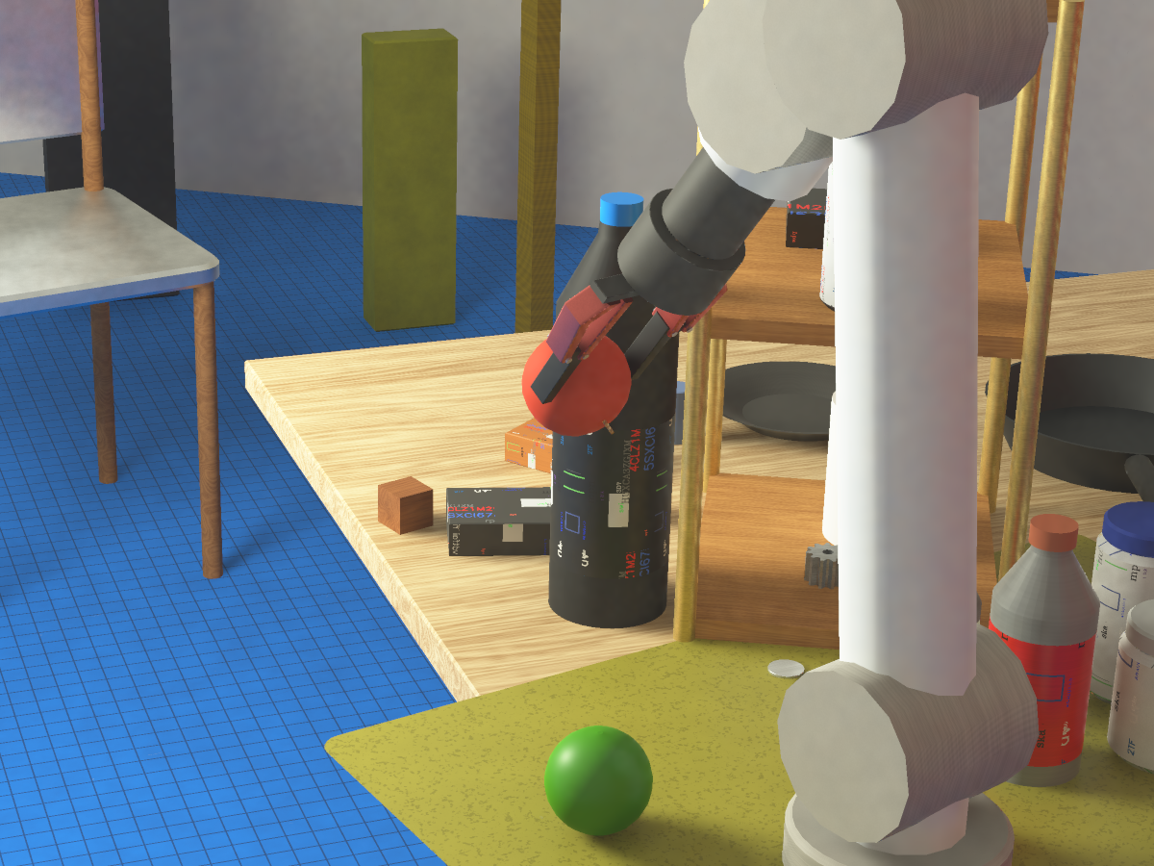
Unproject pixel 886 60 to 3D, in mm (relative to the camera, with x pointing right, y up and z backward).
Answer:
(159, 191, -1225)

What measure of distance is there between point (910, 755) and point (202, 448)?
205.0 centimetres

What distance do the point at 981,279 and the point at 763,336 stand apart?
0.19 metres

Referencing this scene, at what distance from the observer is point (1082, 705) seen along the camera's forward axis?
60.23 inches

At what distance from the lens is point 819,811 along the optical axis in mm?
1398

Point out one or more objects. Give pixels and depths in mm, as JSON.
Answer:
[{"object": "bottle", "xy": [1051, 643], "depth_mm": 1499}, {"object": "block", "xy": [405, 505], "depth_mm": 1865}]

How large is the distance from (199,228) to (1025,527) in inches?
132.98

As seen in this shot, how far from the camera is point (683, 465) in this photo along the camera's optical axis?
166.6 cm

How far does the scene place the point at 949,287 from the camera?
1.29 meters

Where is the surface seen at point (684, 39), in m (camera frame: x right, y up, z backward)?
(0.212, 0.777, -4.717)

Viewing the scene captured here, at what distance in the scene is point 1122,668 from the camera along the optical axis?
1552 mm

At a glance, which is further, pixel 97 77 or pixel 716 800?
pixel 97 77

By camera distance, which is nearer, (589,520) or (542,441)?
(589,520)

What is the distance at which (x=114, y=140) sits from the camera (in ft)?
14.04

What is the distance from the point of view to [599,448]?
167.9cm

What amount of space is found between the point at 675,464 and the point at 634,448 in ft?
1.12

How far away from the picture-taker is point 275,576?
10.951ft

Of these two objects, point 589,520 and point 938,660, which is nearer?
point 938,660
